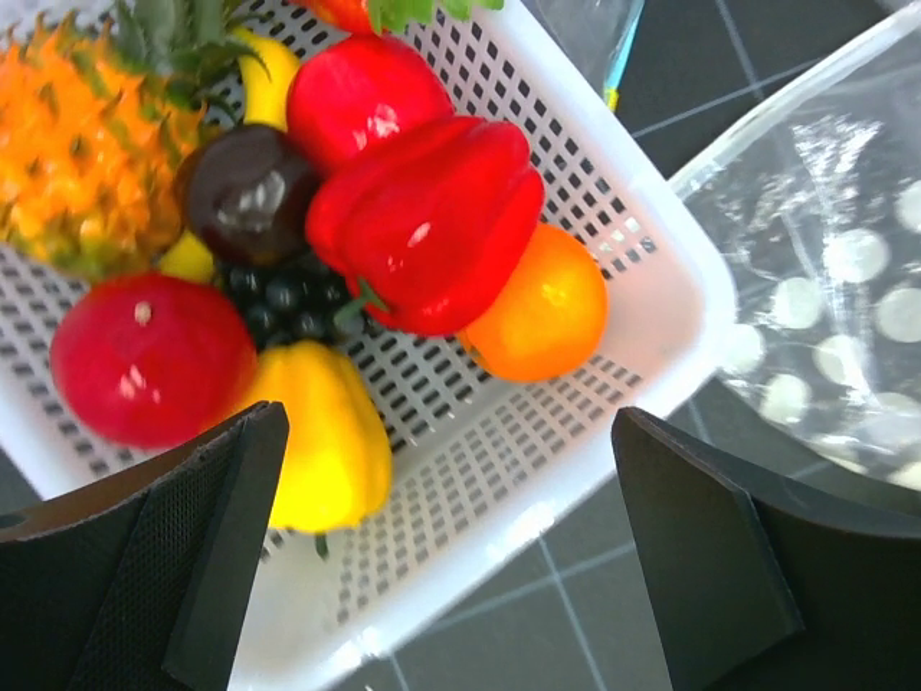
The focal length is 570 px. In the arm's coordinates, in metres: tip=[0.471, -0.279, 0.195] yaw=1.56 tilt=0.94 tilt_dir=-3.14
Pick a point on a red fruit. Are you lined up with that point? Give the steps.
Red fruit: at (151, 353)
Where the gripper would land if lowered vertically: (456, 400)
Gap right in the picture ~ -0.113 m
Gap up in the picture ~ 0.020 m
Picture right, in the arm's axes = (cos(yaw), sin(yaw)) = (cos(1.56), sin(1.56)) = (0.011, 1.000)
Picture up, in the arm's axes = (-sin(yaw), cos(yaw)) = (-1.000, 0.011)
Move = gap right * picture right + gap up * picture up = -0.113 * (0.011, 1.000) + 0.020 * (-1.000, 0.011) = (-0.021, -0.113) m
Target = tip + move = (0.471, -0.279) + (-0.021, -0.113) = (0.450, -0.392) m
Length of the move = sqrt((-0.021)**2 + (-0.113)**2) = 0.115 m
Lined up (within 0.02 m)? 0.115 >= 0.02, so no
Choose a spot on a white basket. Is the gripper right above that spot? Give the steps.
White basket: at (497, 457)
Where the gripper would land if lowered vertically: (456, 400)
Gap right in the picture ~ 0.019 m
Gap up in the picture ~ -0.025 m
Picture right, in the arm's axes = (cos(yaw), sin(yaw)) = (cos(1.56), sin(1.56)) = (0.011, 1.000)
Picture up, in the arm's axes = (-sin(yaw), cos(yaw)) = (-1.000, 0.011)
Move = gap right * picture right + gap up * picture up = 0.019 * (0.011, 1.000) + (-0.025) * (-1.000, 0.011) = (0.025, 0.019) m
Target = tip + move = (0.471, -0.279) + (0.025, 0.019) = (0.496, -0.260) m
Length of the move = sqrt(0.025**2 + 0.019**2) = 0.031 m
Lined up (within 0.02 m)? 0.031 >= 0.02, so no
